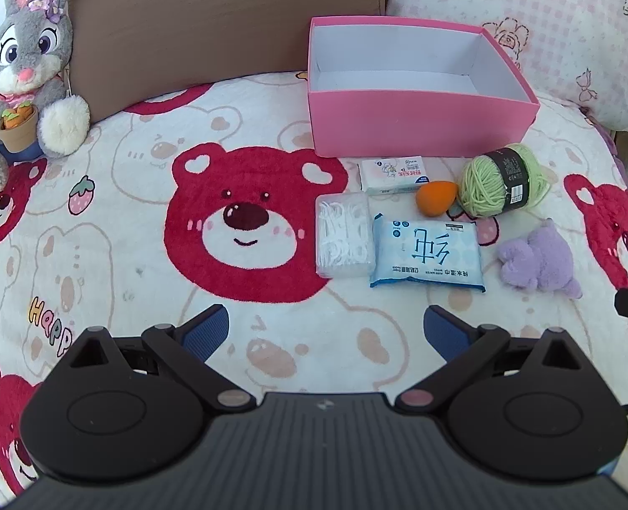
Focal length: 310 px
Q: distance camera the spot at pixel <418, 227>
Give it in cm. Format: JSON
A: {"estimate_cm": 31.7}
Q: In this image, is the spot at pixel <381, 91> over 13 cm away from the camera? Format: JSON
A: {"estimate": true}
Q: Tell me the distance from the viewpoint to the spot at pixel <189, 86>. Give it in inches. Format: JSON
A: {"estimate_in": 18.3}
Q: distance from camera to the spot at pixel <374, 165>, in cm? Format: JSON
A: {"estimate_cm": 35.9}
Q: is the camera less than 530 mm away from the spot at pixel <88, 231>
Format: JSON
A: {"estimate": true}
